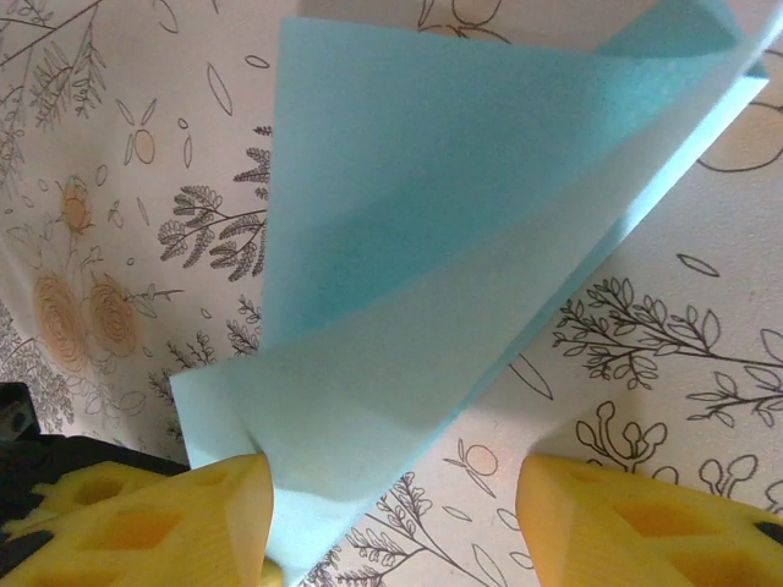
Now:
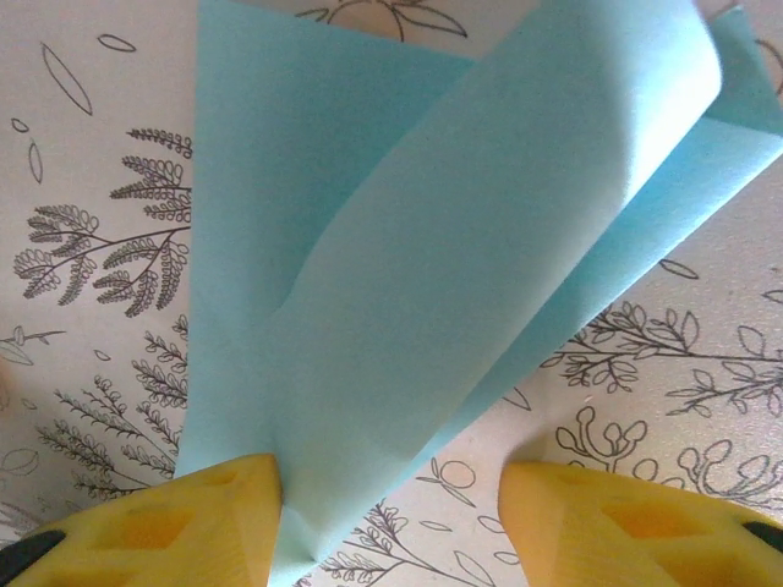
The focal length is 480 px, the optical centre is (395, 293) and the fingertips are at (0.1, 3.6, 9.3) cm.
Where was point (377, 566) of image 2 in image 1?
[400, 550]
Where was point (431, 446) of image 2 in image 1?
[454, 429]
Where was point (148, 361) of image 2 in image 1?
[239, 321]
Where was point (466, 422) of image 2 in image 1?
[492, 404]
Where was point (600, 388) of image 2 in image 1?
[620, 383]
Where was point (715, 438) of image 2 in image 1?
[739, 451]
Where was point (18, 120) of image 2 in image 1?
[183, 119]
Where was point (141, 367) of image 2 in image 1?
[232, 326]
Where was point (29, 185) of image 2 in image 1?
[181, 169]
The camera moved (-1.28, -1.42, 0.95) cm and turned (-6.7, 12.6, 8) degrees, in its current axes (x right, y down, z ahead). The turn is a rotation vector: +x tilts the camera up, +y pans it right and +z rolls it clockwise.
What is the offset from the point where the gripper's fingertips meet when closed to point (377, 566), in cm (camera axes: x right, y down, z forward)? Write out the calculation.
In image 1: (400, 550)
Lens distortion: small
Without the rotation = (400, 550) rotated by (6.7, -12.6, -8) degrees = (327, 489)
Shift in y = 489 - 566 = -77 px
Pixels from centre = 489 - 293 = 196 px
Depth = (focal length * move down - pixels from centre * move ahead) / shift = (480 * (-1.42) - 196 * 0.95) / (-77) = (-681.6 - 186.2) / (-77) = -867.8 / (-77) = 11.3 cm
Right of the camera = (x - centre x) * depth / focal length = (377 - 395) * 11.3 / 480 = -0.4 cm
Down from the camera = (y - centre y) * depth / focal length = (566 - 293) * 11.3 / 480 = 6.4 cm
Offset = (right, down, depth) - fingertips = (-0.4, 6.4, 11.3) - (0.1, 3.6, 9.3) = (-0.5, 2.8, 2.0) cm
If I closed now, would that point be between the fingertips? no
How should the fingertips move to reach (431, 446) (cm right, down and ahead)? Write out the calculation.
In image 1: (454, 429)
Lens distortion: small
Without the rotation = (454, 429) rotated by (6.7, -12.6, -8) degrees = (362, 367)
Shift in y = 367 - 446 = -79 px
Pixels from centre = 367 - 293 = 74 px
Depth = (focal length * move down - pixels from centre * move ahead) / shift = (480 * (-1.42) - 74 * 0.95) / (-79) = (-681.6 - 70.3) / (-79) = -751.9 / (-79) = 9.5 cm
Right of the camera = (x - centre x) * depth / focal length = (431 - 395) * 9.5 / 480 = 0.7 cm
Down from the camera = (y - centre y) * depth / focal length = (446 - 293) * 9.5 / 480 = 3.0 cm
Offset = (right, down, depth) - fingertips = (0.7, 3.0, 9.5) - (0.1, 3.6, 9.3) = (0.6, -0.6, 0.2) cm
If I closed now, would that point be between the fingertips? yes
